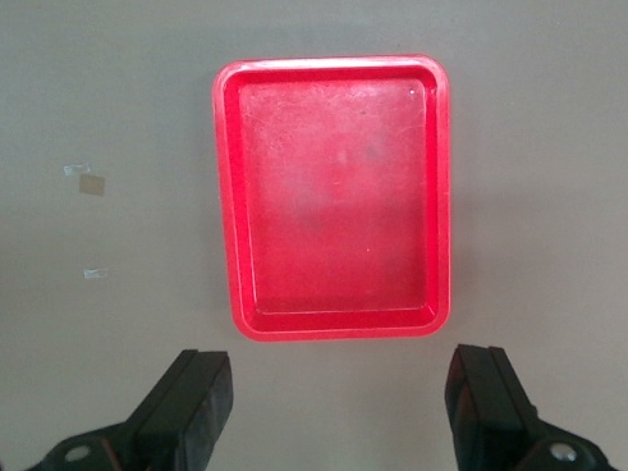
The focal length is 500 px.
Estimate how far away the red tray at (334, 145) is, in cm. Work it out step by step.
Physical size ≈ 32.8 cm
Opposite edges: (329, 59), (338, 337)
Size in pixels = √((338 − 329)² + (337 − 59)²) = 278 px
Distance = focal length × physical size ÷ size in pixels = 500 × 32.8 ÷ 278 = 59.0 cm
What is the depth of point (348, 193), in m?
0.601
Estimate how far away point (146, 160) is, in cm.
59.2
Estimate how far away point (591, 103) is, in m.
0.584
